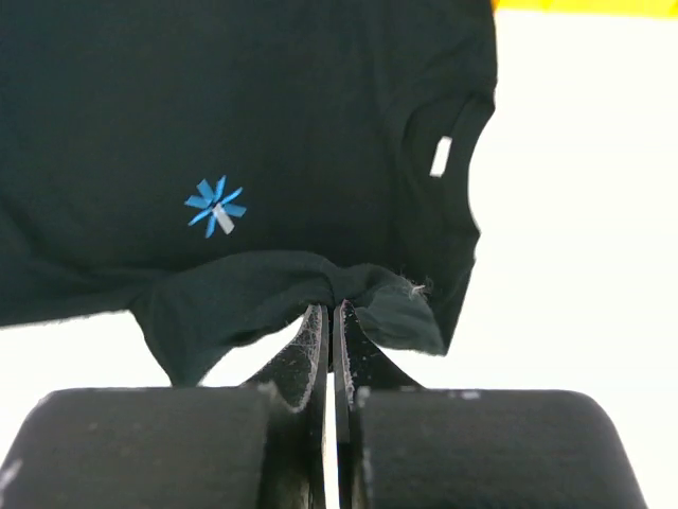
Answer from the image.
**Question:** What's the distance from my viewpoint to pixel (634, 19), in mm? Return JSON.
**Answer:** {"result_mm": 409}

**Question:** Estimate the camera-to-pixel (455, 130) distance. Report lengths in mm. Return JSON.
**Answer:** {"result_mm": 394}

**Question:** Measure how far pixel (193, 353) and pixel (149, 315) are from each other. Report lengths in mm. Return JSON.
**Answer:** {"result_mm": 55}

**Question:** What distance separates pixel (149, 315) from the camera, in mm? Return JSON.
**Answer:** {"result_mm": 360}

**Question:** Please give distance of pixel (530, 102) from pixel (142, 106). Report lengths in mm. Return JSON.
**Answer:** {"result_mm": 375}

